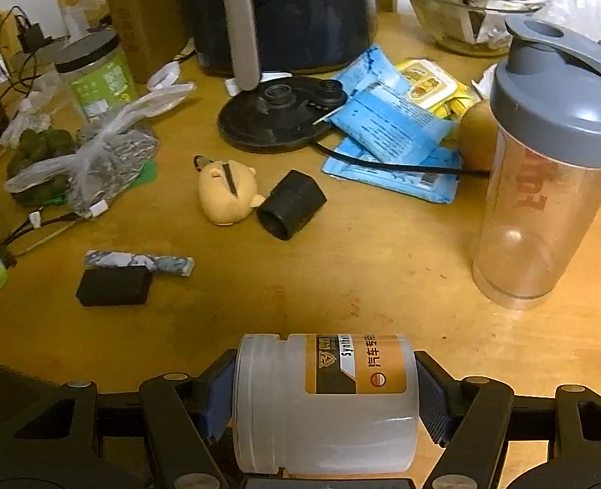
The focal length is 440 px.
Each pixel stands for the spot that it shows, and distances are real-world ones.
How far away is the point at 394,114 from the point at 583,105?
0.222 metres

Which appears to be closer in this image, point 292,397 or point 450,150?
point 292,397

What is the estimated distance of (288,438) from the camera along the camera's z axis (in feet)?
0.361

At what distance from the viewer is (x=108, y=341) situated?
12.81 inches

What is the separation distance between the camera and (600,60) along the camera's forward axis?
162 millimetres

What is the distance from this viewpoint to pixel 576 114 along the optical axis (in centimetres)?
16.7

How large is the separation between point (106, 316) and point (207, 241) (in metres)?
0.109

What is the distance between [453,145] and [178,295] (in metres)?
0.270

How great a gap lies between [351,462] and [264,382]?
0.107ft

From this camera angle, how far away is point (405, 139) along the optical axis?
36.6cm

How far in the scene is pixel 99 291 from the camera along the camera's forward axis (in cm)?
34.1

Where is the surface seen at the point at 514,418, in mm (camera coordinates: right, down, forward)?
(45, 37, 80)

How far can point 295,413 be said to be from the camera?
0.111 m

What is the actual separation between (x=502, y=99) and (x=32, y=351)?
0.404 meters

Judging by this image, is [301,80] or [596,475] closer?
[596,475]

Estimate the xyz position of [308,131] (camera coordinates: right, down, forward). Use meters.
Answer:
(0.007, -0.110, 0.414)

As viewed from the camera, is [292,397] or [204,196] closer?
[292,397]

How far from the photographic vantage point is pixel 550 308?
0.911ft

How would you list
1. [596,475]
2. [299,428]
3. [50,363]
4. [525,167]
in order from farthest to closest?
[50,363], [525,167], [299,428], [596,475]

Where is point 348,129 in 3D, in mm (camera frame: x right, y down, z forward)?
(44, -106, 392)

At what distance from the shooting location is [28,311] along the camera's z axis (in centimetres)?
36.0

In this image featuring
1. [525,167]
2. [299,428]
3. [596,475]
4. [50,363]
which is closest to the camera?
[596,475]

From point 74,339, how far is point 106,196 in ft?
0.493
